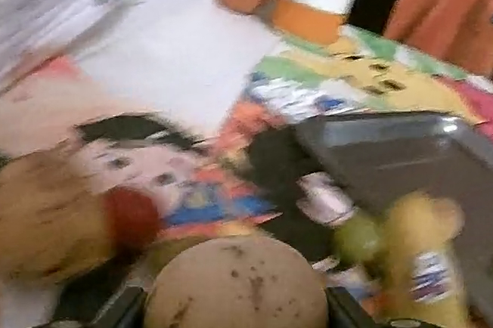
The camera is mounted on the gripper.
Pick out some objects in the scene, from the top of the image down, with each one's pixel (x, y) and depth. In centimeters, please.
1. brown round fruit: [451, 215], 32.6 cm
2. red ball: [135, 221], 24.2 cm
3. green fruit: [359, 241], 28.7 cm

